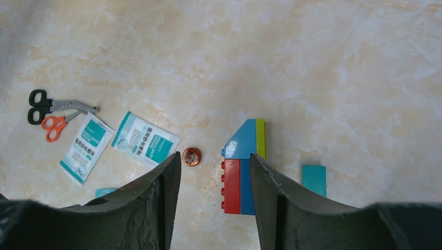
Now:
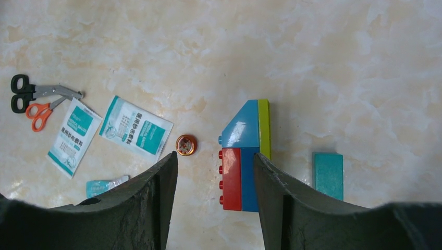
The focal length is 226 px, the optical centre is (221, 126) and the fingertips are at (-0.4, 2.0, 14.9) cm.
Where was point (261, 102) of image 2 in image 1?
[259, 121]
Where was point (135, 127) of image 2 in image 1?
[145, 139]
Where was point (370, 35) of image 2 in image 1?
[346, 69]
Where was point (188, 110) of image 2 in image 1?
[194, 126]
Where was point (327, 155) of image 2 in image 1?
[313, 167]
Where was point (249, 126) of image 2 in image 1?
[248, 141]
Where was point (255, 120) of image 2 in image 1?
[253, 136]
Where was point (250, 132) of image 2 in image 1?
[248, 145]
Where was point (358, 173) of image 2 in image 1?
[339, 182]
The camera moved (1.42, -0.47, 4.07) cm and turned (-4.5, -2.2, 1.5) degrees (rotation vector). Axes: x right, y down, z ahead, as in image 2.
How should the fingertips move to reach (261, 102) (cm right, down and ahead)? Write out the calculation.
In image 1: (259, 121)
Lens distortion: small
With the camera's turn undone = (259, 121) rotated by (4.5, 2.2, -1.5) degrees = (268, 102)
Disparity in x = 268 - 261 = 7 px, too small to triangulate
Depth by eye ≈ 22.3 cm
Right of the camera = (x - centre x) · depth / focal length = (261 - 221) · 22.3 / 226 = 3.9 cm
Down from the camera = (y - centre y) · depth / focal length = (102 - 126) · 22.3 / 226 = -2.4 cm
Offset = (right, down, depth) - fingertips = (3.9, -2.4, 22.3) - (-0.4, 2.0, 14.9) = (4.3, -4.4, 7.4) cm
Between the fingers? no
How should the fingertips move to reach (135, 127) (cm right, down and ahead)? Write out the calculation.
In image 1: (145, 139)
Lens distortion: small
With the camera's turn undone = (145, 139) rotated by (4.5, 2.2, -1.5) degrees = (155, 123)
Disparity in x = 155 - 135 = 20 px
Pixels from centre = 155 - 221 = -66 px
Depth = (focal length · move right - pixels from centre · move ahead) / disparity = (226 · 1.42 - (-66) · 4.07) / 20 = (320.92 - (-268.62)) / 20 = 589.54 / 20 = 29.5 cm
Right of the camera = (x - centre x) · depth / focal length = (135 - 221) · 29.5 / 226 = -11.2 cm
Down from the camera = (y - centre y) · depth / focal length = (127 - 126) · 29.5 / 226 = 0.1 cm
Offset = (right, down, depth) - fingertips = (-11.2, 0.1, 29.5) - (-0.4, 2.0, 14.9) = (-10.8, -1.9, 14.6) cm
Between the fingers? no
